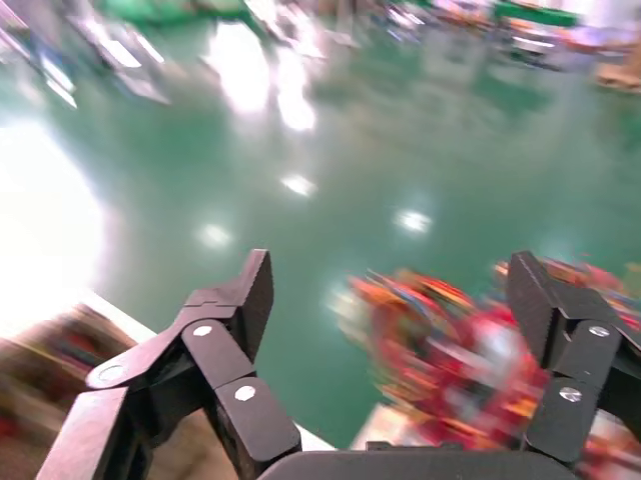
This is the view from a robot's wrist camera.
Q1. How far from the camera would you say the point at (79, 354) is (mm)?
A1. 452mm

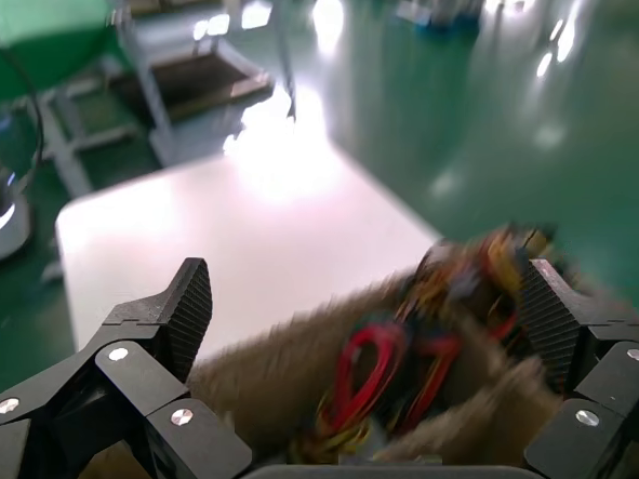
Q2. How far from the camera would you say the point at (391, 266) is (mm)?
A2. 707mm

